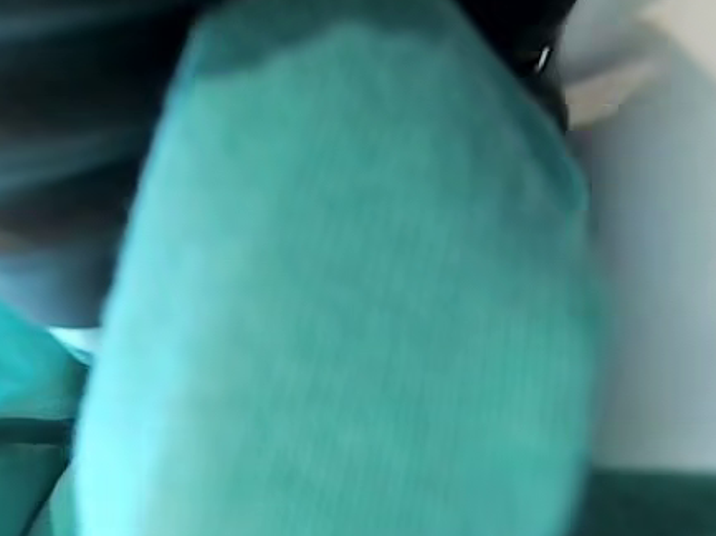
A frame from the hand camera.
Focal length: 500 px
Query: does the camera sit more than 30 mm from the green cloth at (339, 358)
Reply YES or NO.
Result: YES
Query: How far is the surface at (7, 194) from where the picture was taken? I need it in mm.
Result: The surface at (7, 194) sits about 64 mm away.
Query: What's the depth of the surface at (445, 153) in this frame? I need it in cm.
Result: Roughly 5.4 cm from the viewpoint.
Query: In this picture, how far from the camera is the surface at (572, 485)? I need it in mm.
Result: Its depth is about 48 mm.
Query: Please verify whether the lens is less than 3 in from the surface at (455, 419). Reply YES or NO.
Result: YES
